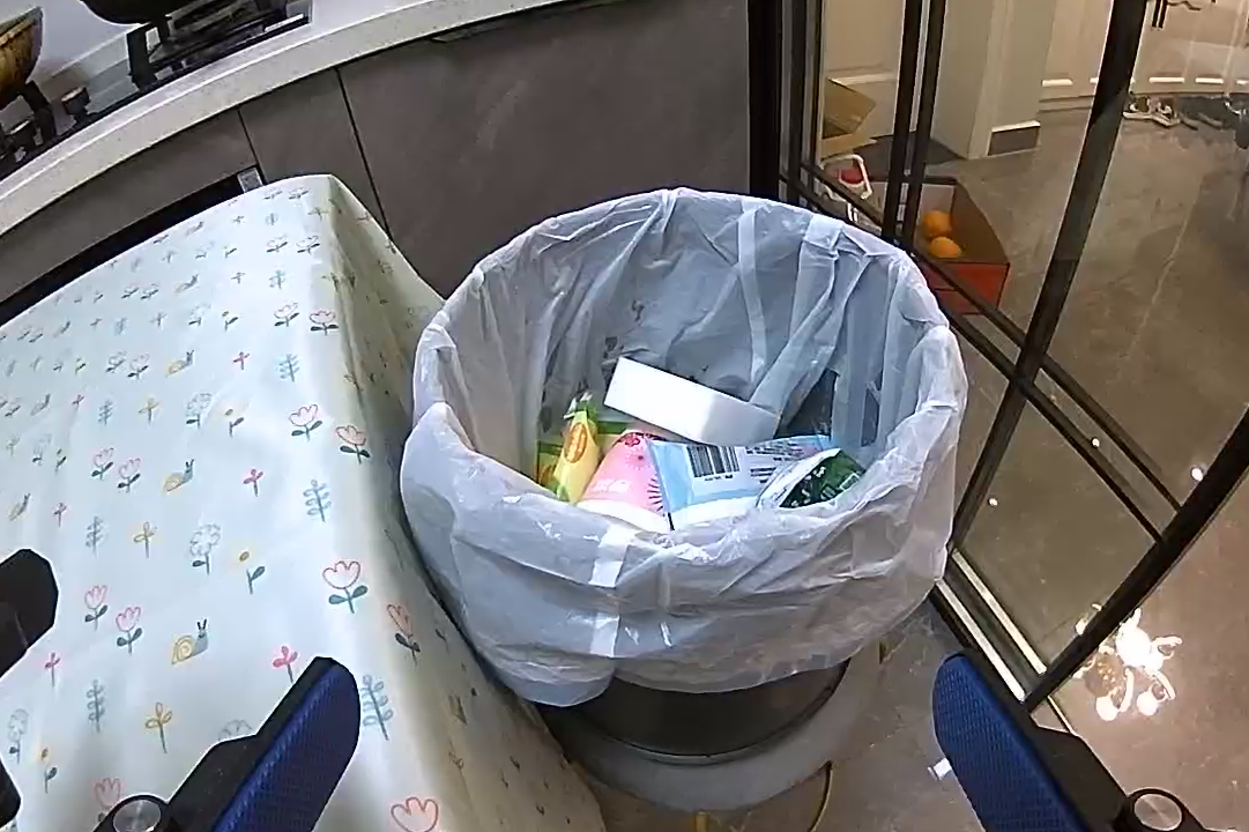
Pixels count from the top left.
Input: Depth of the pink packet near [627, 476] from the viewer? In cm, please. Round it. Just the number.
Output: 41
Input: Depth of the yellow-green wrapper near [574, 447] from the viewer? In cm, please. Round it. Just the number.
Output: 42
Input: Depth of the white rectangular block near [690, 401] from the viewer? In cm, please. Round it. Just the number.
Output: 40
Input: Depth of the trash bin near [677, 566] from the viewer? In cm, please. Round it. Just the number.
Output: 24
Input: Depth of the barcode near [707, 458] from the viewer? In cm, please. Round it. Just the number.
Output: 40
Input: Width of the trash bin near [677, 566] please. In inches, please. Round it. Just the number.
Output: 9
